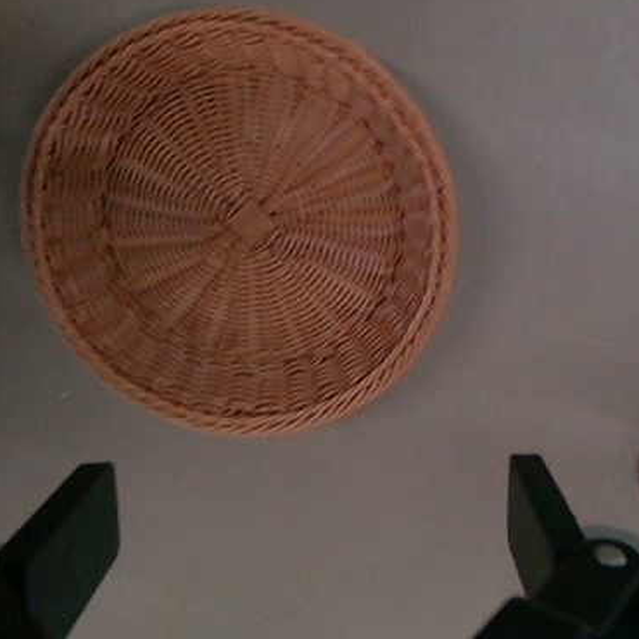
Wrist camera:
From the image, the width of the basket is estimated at 29.2 cm.
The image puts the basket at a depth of 48.9 cm.
